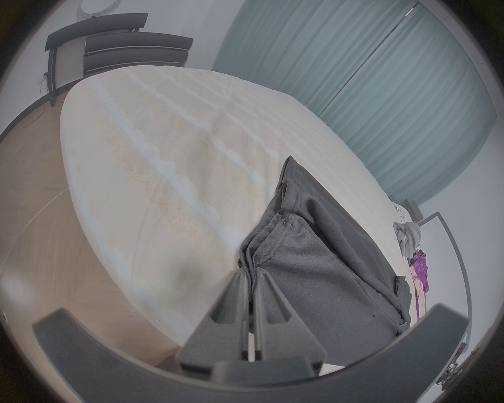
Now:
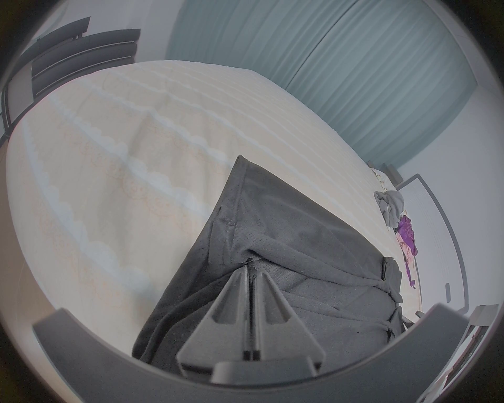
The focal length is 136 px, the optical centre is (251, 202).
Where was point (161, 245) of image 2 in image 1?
[233, 196]
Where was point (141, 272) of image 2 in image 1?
[214, 210]
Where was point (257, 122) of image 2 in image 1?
[298, 139]
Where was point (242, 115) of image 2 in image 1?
[287, 130]
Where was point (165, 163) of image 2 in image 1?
[237, 146]
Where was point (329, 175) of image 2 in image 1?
[354, 194]
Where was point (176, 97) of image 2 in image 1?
[238, 104]
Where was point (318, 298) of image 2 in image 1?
[344, 278]
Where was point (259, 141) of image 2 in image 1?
[301, 153]
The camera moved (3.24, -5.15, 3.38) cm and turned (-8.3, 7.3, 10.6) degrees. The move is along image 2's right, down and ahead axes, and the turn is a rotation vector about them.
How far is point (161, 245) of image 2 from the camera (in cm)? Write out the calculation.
In image 1: (233, 196)
Lens distortion: too large to triangulate
Depth by eye ≈ 8.8 cm
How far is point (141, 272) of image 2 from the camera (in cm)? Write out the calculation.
In image 1: (214, 210)
Lens distortion: too large to triangulate
Depth by eye ≈ 7.2 cm
